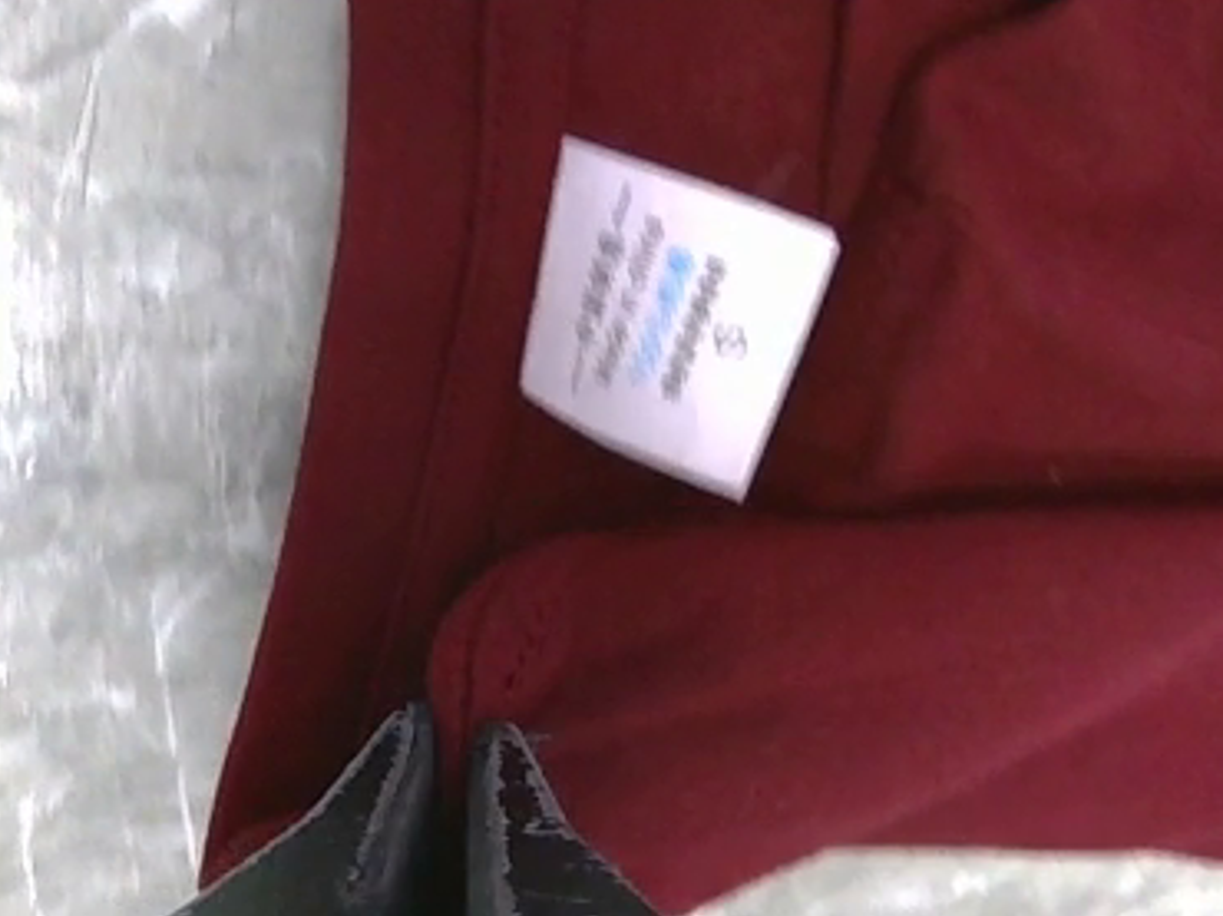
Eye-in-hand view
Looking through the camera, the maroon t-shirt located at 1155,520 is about 176 mm away.
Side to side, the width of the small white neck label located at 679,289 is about 31 mm.
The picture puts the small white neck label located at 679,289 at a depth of 141 mm.
